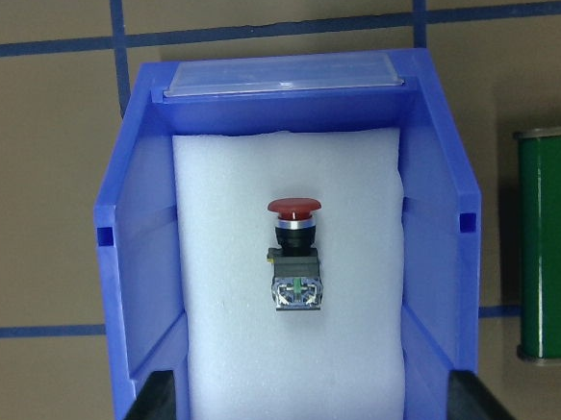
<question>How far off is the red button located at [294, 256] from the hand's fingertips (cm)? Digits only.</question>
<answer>15.8</answer>
